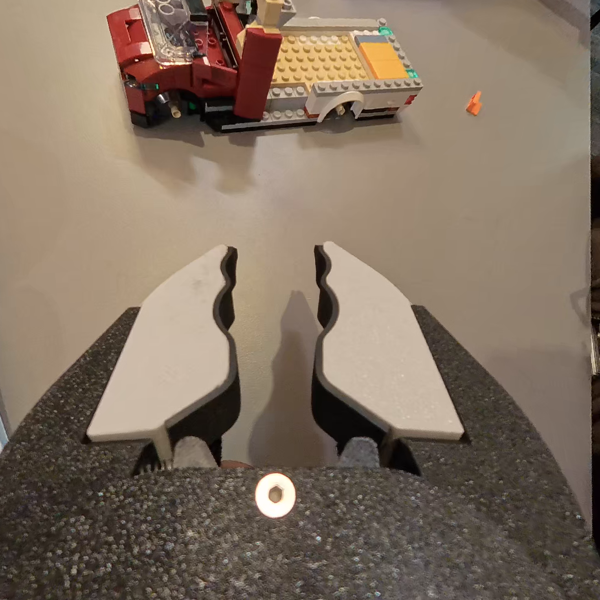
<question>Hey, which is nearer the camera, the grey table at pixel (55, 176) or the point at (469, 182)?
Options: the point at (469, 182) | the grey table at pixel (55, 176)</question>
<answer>the grey table at pixel (55, 176)</answer>
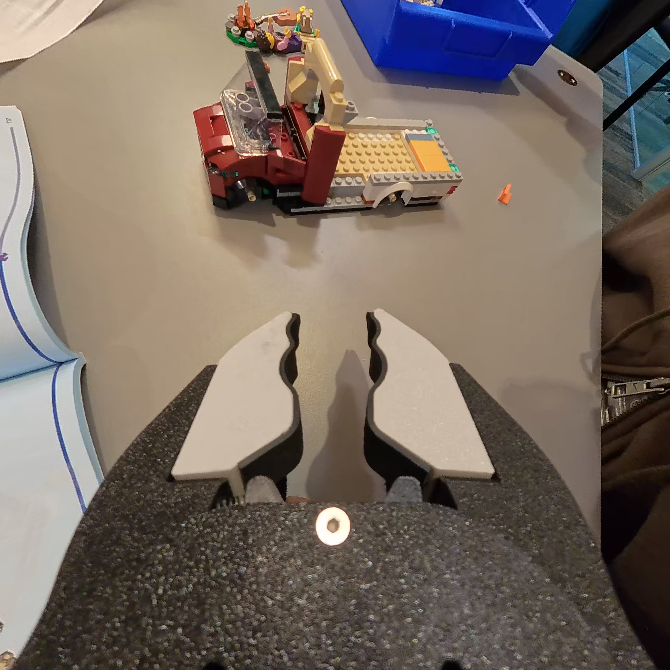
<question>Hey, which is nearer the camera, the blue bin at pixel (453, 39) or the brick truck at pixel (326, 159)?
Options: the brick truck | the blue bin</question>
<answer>the brick truck</answer>
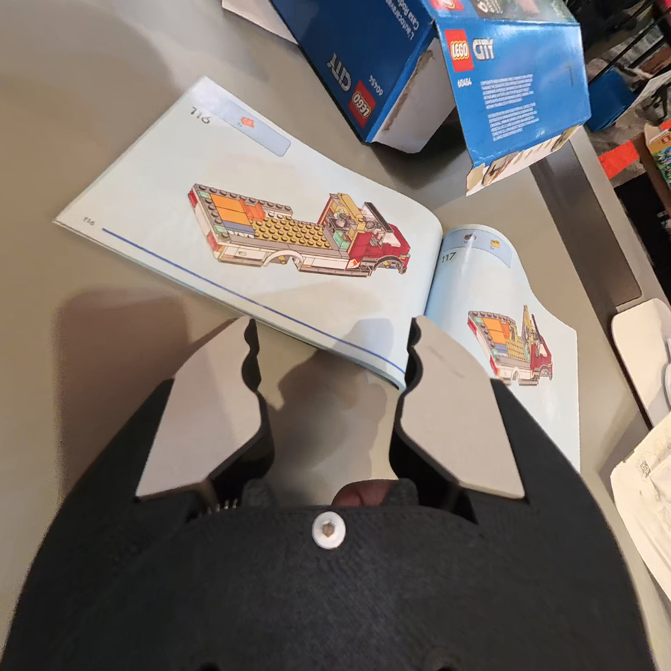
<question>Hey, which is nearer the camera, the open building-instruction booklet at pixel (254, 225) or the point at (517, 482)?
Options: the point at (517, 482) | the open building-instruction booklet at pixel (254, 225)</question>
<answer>the point at (517, 482)</answer>
